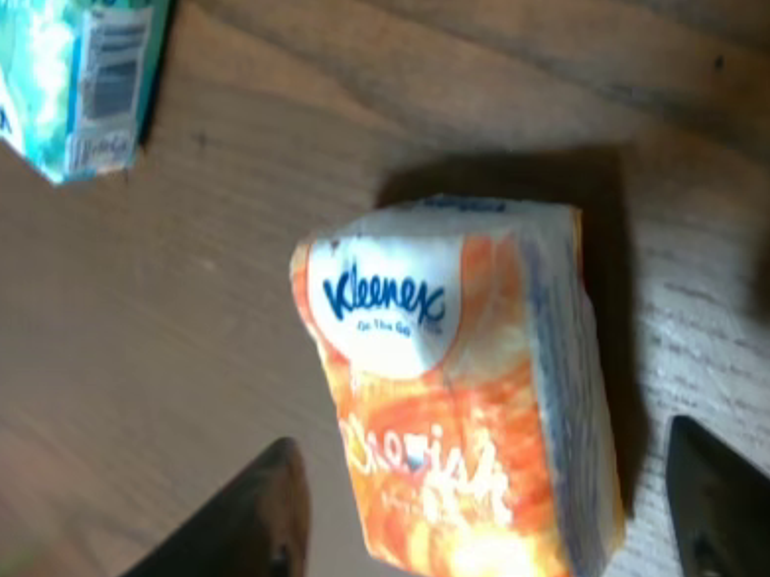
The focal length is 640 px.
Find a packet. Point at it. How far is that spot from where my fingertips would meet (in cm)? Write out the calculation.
Where the fingertips would meet: pixel (467, 484), depth ≈ 9.5 cm
Packet: pixel (446, 312), depth ≈ 10.2 cm
Forward = object depth − fingertip depth = 10.2 − 9.5 = 0.7 cm
Right of the fingertips ≈ -0.3 cm
Down from the fingertips ≈ -2.5 cm
Straight-line distance = √(forward² + right² + down²) = √(0.7² + (-0.3)² + (-2.5)²) = 2.6 cm
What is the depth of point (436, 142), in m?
0.13
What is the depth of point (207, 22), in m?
0.15
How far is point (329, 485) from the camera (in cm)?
17.9
